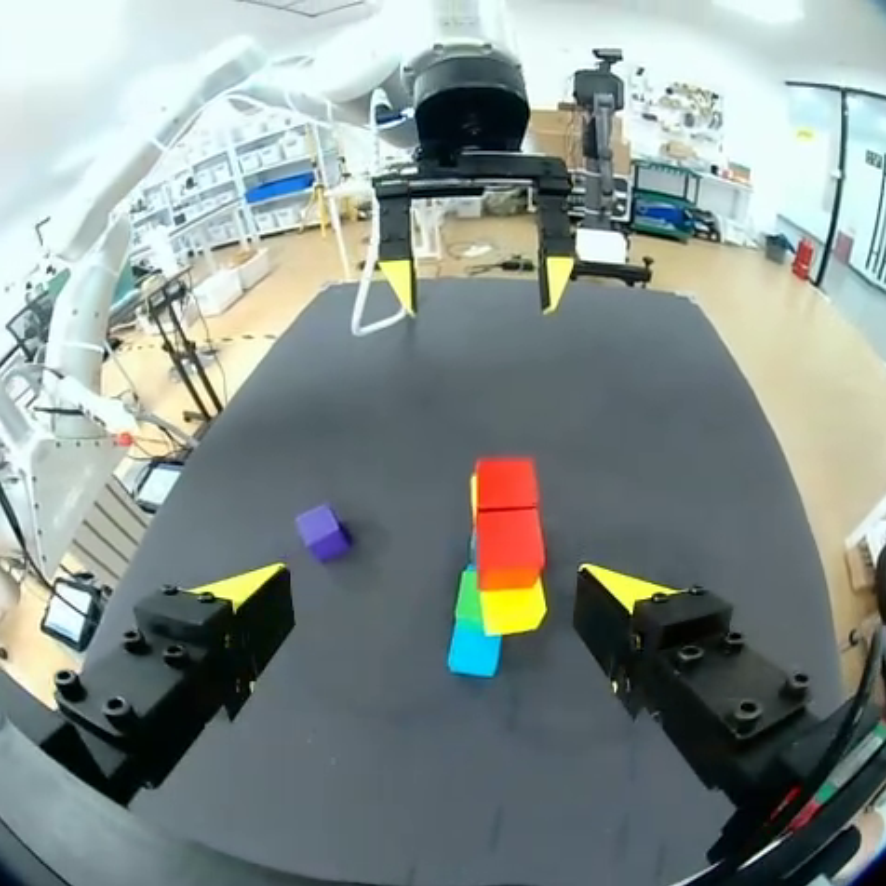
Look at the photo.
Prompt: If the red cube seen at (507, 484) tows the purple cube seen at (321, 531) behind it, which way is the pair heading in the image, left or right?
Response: right

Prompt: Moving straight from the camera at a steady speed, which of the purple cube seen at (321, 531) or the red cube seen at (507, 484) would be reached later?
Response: the purple cube

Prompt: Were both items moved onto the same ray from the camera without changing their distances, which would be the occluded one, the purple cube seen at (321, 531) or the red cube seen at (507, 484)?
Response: the purple cube

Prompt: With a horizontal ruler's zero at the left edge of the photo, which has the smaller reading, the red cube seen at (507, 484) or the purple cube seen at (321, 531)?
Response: the purple cube

